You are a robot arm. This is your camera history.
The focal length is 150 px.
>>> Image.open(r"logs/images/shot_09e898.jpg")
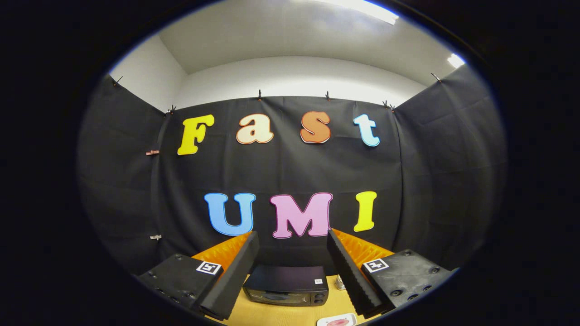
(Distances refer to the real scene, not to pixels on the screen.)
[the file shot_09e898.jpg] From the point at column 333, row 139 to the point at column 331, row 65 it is 48.6 in.
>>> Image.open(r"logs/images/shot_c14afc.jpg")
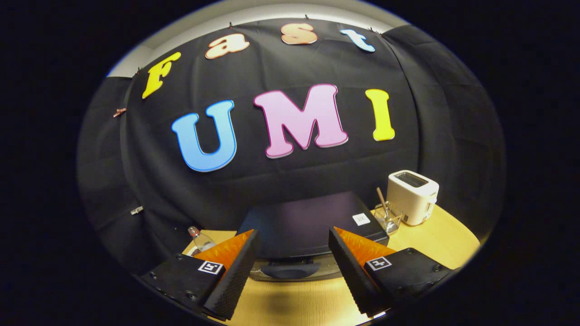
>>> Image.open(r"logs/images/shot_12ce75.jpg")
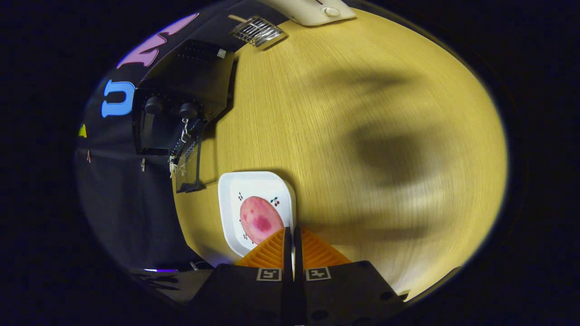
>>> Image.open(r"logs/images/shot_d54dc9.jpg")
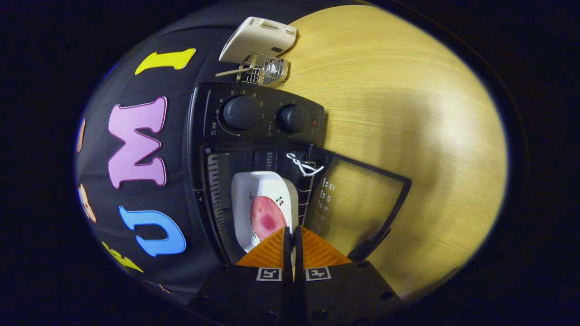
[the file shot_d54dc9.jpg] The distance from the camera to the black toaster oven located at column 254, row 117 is 5.0 in.
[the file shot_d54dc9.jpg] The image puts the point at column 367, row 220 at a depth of 6.6 in.
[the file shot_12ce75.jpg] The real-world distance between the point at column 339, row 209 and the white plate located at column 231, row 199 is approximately 6.6 in.
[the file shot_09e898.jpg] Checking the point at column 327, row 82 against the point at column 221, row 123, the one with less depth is the point at column 221, row 123.
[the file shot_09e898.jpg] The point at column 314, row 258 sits 26.5 in from the camera.
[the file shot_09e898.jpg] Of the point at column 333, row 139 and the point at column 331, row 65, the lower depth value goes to the point at column 333, row 139.
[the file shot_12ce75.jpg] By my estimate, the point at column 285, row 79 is 6.6 in from the camera.
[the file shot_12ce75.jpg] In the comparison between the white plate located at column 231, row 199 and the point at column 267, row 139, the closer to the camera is the point at column 267, row 139.
